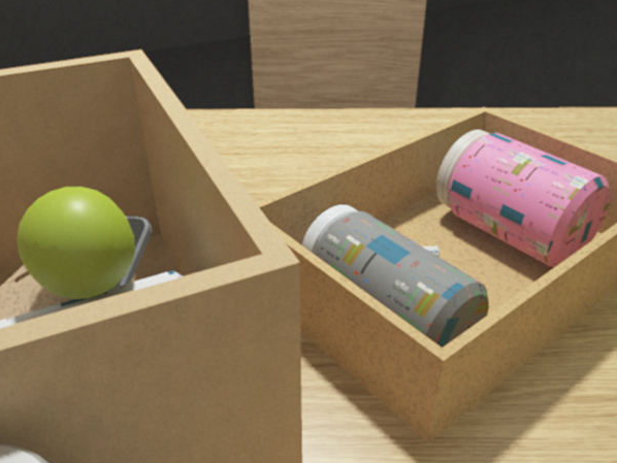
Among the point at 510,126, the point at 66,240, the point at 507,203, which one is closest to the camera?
the point at 66,240

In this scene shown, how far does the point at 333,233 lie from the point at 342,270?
3.0 cm

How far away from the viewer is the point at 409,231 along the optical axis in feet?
1.83

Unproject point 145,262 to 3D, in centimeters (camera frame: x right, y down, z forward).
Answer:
(-14.1, 2.7, 52.2)

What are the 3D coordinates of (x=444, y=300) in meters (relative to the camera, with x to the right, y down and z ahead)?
(0.087, 0.044, 0.384)

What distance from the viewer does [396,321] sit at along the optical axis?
35.8cm

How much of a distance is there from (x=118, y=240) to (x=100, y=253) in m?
0.01

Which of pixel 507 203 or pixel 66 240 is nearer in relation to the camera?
pixel 66 240

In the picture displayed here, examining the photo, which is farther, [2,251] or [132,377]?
[2,251]

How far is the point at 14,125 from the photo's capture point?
17.76 inches

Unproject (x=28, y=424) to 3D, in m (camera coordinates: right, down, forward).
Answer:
(-0.110, 0.076, 0.235)

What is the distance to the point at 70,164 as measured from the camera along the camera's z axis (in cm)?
48.5

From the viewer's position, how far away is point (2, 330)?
8.64 inches

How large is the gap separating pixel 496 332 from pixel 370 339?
0.255 feet

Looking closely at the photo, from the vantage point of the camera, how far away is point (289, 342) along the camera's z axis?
0.906ft

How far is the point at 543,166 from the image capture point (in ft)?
1.61

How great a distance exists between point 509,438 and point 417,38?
151.9cm

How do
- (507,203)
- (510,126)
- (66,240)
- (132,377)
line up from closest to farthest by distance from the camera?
(132,377) → (66,240) → (507,203) → (510,126)

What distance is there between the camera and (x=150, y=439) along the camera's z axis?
0.885ft

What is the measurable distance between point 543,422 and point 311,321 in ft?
0.56

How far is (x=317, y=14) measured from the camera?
5.512 ft

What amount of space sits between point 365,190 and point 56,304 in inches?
11.36
